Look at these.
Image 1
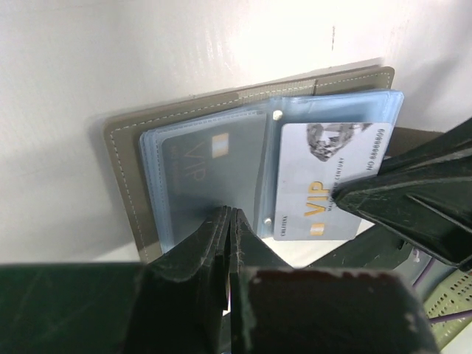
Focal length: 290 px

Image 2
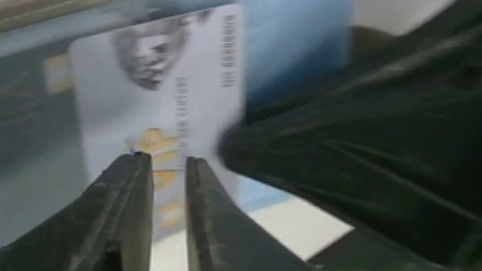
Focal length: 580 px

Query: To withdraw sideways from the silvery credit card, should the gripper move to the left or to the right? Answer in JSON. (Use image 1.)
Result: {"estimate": "left"}
